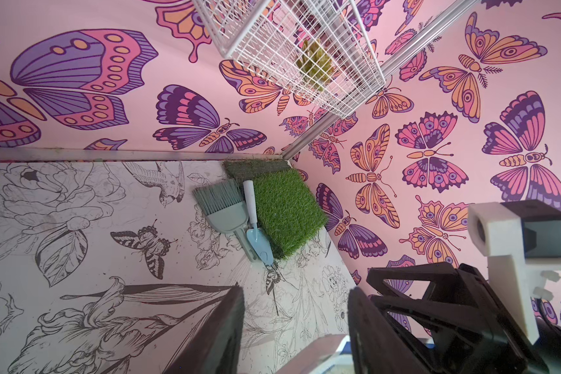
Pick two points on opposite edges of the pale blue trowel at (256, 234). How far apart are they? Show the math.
Actual span ≈ 18.4 cm
Edges: (243, 185), (264, 263)
Span in pixels = √((264 - 243)² + (263 - 185)²) = 81 px
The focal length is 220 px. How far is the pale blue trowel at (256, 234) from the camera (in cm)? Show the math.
Depth = focal length × actual span / span in pixels = 220 × 18.4 / 81 = 50.0 cm
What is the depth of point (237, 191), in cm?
55.4
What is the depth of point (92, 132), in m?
0.353
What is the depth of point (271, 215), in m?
0.590
